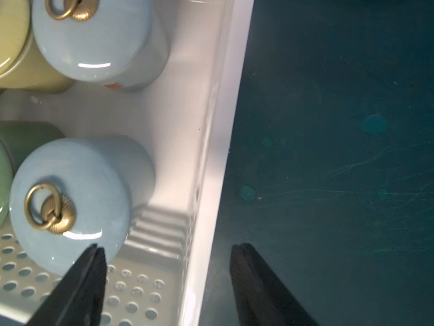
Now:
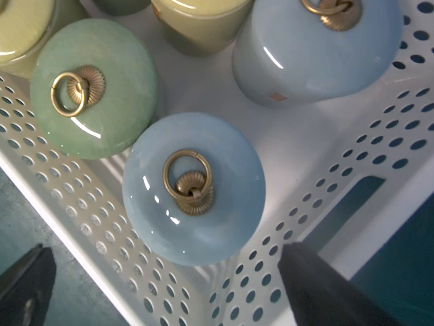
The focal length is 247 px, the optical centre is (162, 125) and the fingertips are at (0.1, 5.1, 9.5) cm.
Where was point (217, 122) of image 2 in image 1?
[53, 146]
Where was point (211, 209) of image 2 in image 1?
[77, 217]
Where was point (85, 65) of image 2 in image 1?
out of view
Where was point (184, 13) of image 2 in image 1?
[0, 76]
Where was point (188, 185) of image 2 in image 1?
[48, 212]
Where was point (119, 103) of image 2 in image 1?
out of view
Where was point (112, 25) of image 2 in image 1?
out of view
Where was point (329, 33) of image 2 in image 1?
[87, 22]
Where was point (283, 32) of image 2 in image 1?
[65, 45]
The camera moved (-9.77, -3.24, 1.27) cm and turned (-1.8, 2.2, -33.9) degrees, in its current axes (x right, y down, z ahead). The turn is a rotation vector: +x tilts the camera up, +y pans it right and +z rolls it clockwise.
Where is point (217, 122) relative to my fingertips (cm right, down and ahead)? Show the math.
Same point in image 1: (53, 146)
Lens distortion: small
With the camera's turn undone = (53, 146) rotated by (1.8, -2.2, 33.9) degrees = (51, 71)
Parallax in x = 51 - 217 = -166 px
Pixels from centre = 51 - 162 = -111 px
Depth = (focal length * move right - pixels from centre * move ahead) / parallax = (247 * (-9.77) - (-111) * 1.27) / (-166) = (-2413.19 - (-140.97)) / (-166) = -2272.22 / (-166) = 13.7 cm
Right of the camera = (x - centre x) * depth / focal length = (217 - 162) * 13.7 / 247 = 3.1 cm
Down from the camera = (y - centre y) * depth / focal length = (122 - 125) * 13.7 / 247 = -0.2 cm
From the fingertips = (right, down, depth) - fingertips = (3.1, -0.2, 13.7) - (0.1, 5.1, 9.5) = (3.0, -5.3, 4.2) cm
Between the fingers? no
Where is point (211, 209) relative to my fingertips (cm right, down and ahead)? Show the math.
Same point in image 1: (77, 217)
Lens distortion: small
With the camera's turn undone = (77, 217) rotated by (1.8, -2.2, 33.9) degrees = (32, 144)
Parallax in x = 32 - 211 = -179 px
Pixels from centre = 32 - 162 = -130 px
Depth = (focal length * move right - pixels from centre * move ahead) / parallax = (247 * (-9.77) - (-130) * 1.27) / (-179) = (-2413.19 - (-165.1)) / (-179) = -2248.09 / (-179) = 12.6 cm
Right of the camera ≈ 2.5 cm
Down from the camera ≈ 4.0 cm
From the fingertips = (right, down, depth) - fingertips = (2.5, 4.0, 12.6) - (0.1, 5.1, 9.5) = (2.4, -1.1, 3.1) cm
Between the fingers? no
